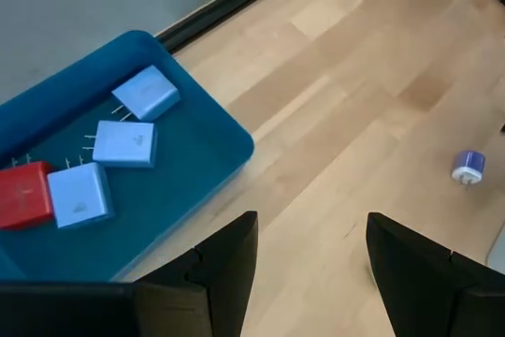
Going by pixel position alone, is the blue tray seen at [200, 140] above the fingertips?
Yes.
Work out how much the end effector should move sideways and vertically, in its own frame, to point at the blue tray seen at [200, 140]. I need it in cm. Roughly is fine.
The gripper should go 11 cm left and 3 cm down.
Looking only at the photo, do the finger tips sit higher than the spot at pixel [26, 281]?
Yes.
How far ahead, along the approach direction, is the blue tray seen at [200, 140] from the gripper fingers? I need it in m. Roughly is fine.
0.26 m or so.
